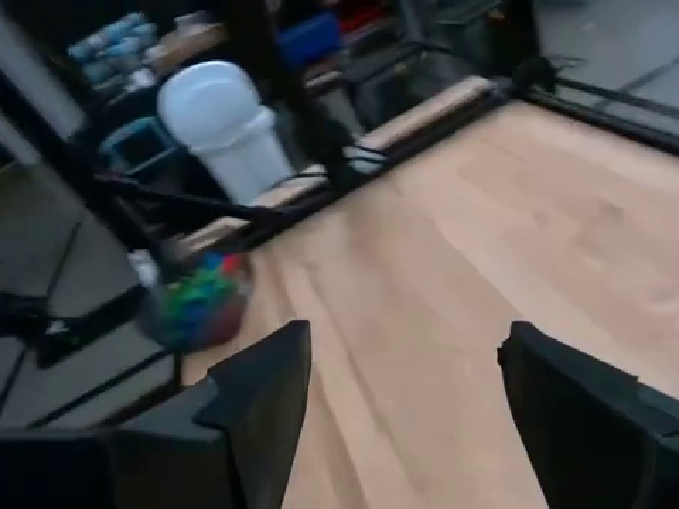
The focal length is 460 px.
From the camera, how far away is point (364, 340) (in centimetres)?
56.8

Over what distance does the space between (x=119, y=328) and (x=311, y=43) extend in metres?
3.330

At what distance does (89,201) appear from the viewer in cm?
73.5

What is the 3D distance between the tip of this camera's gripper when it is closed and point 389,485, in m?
0.368

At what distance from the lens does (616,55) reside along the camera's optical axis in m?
2.492

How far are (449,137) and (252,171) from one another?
1.782 metres

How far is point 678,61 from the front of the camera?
89.61 inches

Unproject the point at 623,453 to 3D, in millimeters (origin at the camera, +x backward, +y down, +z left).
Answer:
(-61, 28, -40)

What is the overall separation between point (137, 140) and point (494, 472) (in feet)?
9.094

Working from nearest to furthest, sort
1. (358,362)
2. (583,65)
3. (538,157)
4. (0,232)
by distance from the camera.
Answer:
(358,362) < (538,157) < (583,65) < (0,232)

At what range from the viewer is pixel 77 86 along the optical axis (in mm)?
2766

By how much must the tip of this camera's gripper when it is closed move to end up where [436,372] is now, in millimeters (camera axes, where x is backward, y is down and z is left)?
(-378, 108, -87)

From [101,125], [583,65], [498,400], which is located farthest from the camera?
[101,125]

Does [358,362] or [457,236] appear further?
[457,236]

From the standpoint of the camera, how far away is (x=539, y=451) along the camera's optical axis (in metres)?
0.083

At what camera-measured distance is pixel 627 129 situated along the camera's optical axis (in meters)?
0.628

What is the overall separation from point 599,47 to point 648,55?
35.0cm

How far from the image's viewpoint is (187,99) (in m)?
2.270

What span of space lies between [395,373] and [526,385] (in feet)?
1.422

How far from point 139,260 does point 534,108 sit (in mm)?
741

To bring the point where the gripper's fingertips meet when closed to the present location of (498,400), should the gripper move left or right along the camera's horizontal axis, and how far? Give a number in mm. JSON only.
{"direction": "right", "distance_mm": 137}

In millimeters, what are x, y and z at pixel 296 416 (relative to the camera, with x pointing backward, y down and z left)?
(-89, 31, 8)

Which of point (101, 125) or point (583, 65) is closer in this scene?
point (583, 65)

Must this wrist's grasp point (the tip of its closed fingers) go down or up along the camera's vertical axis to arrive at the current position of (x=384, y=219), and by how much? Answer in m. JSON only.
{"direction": "up", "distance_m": 0.076}

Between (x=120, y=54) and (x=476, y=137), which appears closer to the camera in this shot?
(x=476, y=137)

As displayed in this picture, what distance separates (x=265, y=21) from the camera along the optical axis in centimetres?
58.7

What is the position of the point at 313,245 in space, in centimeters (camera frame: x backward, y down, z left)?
(-78.0, -1.5, 4.3)
